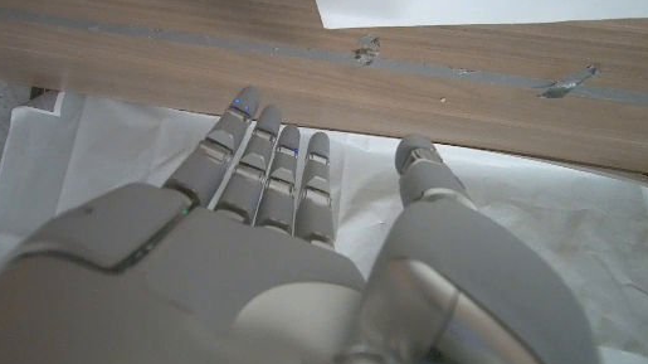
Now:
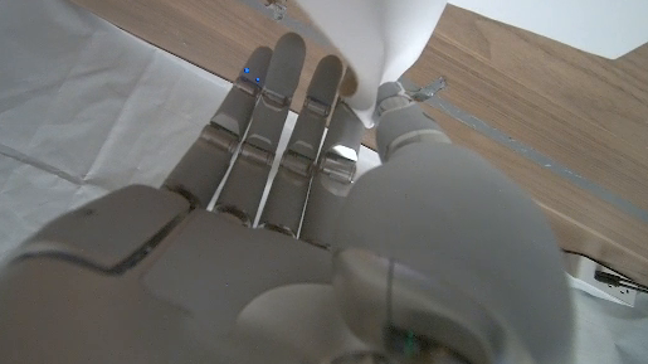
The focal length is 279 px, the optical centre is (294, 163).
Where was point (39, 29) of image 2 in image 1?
[116, 136]
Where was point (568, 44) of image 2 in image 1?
out of view
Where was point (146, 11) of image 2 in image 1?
[210, 92]
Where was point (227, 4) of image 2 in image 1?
[302, 66]
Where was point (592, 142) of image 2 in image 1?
out of view
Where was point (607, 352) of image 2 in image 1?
out of view
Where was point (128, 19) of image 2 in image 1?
[191, 102]
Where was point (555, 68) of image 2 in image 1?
out of view
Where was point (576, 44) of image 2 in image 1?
out of view
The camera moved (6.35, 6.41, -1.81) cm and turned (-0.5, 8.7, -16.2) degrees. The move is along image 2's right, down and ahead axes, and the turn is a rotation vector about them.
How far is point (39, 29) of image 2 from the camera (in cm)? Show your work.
Same point in image 1: (116, 136)
Lens distortion: small, but non-square pixels can throw off triangulation
Depth by eye: about 50.3 cm
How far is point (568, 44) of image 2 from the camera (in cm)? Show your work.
Same point in image 1: out of view, so can't triangulate
Depth by eye: about 17.6 cm
